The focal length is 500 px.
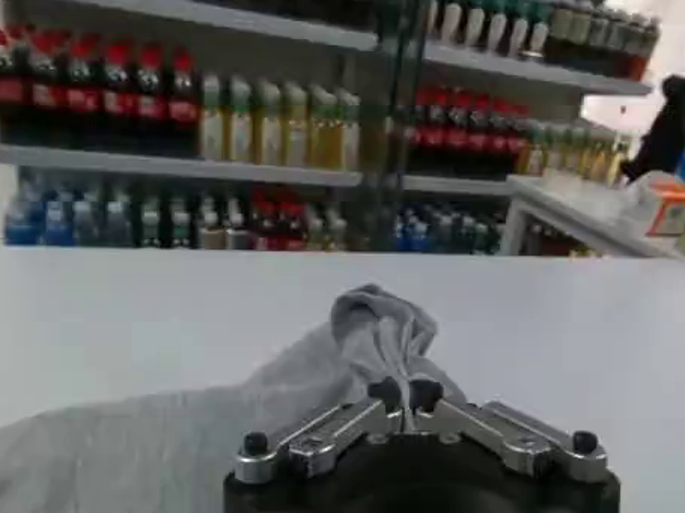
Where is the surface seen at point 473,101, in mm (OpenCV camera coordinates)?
(400, -471, 1495)

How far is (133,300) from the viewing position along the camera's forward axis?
1.555 ft

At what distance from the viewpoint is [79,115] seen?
1190 mm

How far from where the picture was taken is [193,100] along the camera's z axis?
1.252m

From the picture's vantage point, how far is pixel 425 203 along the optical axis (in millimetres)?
1686

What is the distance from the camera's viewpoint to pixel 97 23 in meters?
1.398

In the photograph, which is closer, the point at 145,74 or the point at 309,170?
the point at 145,74

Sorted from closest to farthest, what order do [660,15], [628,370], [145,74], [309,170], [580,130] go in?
1. [628,370]
2. [145,74]
3. [309,170]
4. [580,130]
5. [660,15]

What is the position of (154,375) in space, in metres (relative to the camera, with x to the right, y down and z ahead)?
(-0.139, 0.089, 0.376)

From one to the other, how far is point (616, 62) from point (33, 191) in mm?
1773

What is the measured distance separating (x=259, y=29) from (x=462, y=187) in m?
0.714

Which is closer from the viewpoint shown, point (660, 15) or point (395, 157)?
point (395, 157)

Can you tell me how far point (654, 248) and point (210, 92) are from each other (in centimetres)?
105.6

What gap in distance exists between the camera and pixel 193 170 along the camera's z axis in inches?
50.14

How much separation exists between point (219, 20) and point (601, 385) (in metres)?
1.132

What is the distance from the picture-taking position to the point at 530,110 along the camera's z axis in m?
1.850

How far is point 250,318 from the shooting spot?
47.2 centimetres

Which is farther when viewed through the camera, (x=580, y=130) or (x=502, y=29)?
(x=580, y=130)

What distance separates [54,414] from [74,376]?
5.5cm

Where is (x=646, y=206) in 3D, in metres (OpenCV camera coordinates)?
(0.629, -0.103, 0.985)

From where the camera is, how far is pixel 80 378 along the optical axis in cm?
36.3

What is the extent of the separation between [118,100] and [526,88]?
1.384 m

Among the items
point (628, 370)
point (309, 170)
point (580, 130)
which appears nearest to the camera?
point (628, 370)
